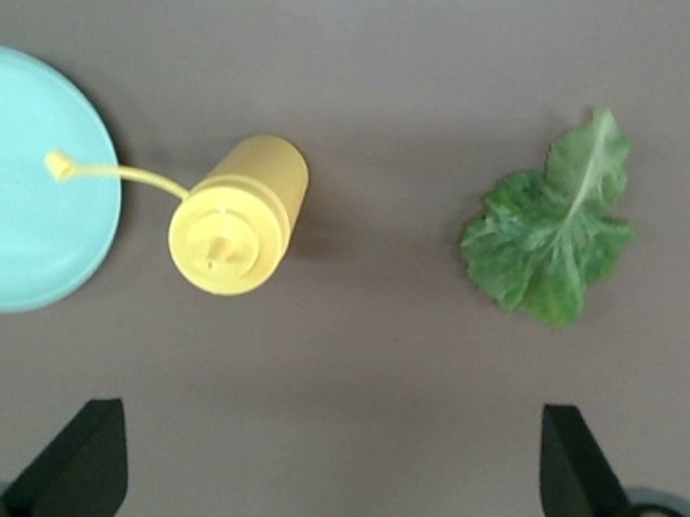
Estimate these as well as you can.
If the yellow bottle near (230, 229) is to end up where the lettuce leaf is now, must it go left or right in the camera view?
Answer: right
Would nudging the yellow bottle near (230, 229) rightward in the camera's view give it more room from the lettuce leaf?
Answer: no
